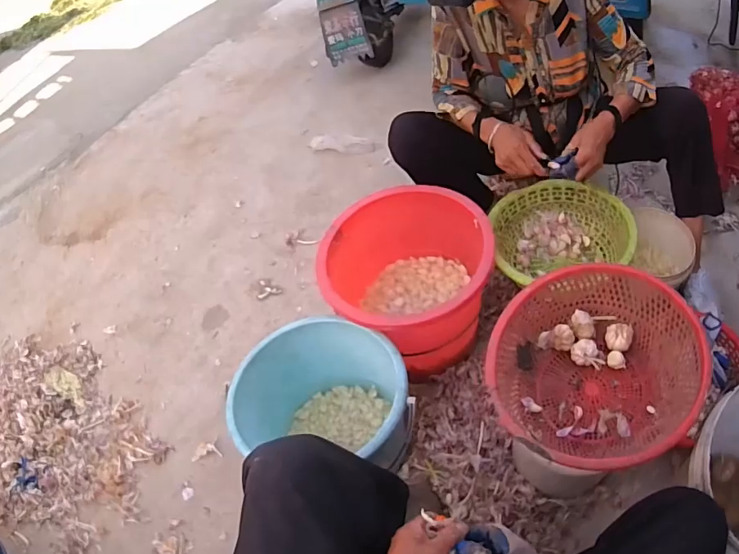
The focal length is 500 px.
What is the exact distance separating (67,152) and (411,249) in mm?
2011

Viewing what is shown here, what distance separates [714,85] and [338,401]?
1427 millimetres

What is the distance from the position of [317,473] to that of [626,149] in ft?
2.889

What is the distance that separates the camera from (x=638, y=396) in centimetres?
73.2

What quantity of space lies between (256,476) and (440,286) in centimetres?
67.9

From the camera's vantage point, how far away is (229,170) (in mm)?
1774

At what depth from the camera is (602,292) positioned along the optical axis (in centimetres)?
80.9

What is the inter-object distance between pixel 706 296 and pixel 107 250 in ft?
6.133

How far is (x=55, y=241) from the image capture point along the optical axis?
179.9cm

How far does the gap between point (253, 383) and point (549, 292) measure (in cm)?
55.3

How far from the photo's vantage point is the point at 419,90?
6.167 ft

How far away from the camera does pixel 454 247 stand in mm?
1131

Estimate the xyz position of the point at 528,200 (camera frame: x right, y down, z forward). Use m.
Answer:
(0.360, -0.163, 1.081)

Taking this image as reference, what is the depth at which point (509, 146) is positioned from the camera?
97.1 cm

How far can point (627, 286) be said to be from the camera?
786mm

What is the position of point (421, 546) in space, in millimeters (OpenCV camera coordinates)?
(68, 304, 509)

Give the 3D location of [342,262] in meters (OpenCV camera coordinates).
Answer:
(-0.060, -0.032, 1.094)

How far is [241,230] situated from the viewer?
60.79 inches
